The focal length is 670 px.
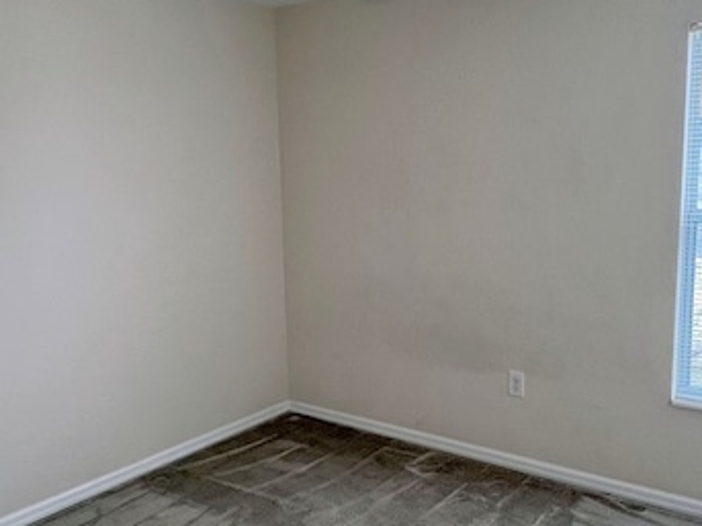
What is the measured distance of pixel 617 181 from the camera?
9.38 ft

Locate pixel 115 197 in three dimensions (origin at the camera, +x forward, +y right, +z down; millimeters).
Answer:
(3175, -1110, -310)

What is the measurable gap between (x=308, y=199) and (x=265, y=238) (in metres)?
0.35

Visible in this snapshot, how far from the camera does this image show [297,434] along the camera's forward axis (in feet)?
12.5

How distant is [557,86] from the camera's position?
2.96m

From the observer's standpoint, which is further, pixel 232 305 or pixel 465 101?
pixel 232 305

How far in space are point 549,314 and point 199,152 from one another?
77.2 inches

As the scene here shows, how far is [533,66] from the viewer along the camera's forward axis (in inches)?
119

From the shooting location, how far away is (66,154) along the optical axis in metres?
2.97

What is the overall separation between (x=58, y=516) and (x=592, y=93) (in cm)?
298

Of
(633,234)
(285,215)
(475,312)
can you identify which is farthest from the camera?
(285,215)

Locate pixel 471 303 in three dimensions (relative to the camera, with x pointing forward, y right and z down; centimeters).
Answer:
(337, 61, 21)

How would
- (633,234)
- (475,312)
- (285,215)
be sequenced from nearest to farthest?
(633,234)
(475,312)
(285,215)

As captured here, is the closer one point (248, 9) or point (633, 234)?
point (633, 234)

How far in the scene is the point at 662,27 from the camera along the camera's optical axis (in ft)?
8.77

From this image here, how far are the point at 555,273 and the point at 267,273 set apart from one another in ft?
5.66

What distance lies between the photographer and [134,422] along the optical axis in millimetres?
3343

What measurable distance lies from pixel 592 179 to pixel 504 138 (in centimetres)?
46

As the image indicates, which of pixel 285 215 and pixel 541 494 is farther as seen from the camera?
pixel 285 215

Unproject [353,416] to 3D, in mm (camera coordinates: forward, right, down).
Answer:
(3921, 14, 899)

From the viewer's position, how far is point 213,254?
12.1ft

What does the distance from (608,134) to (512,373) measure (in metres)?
1.22

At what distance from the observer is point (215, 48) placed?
357 cm
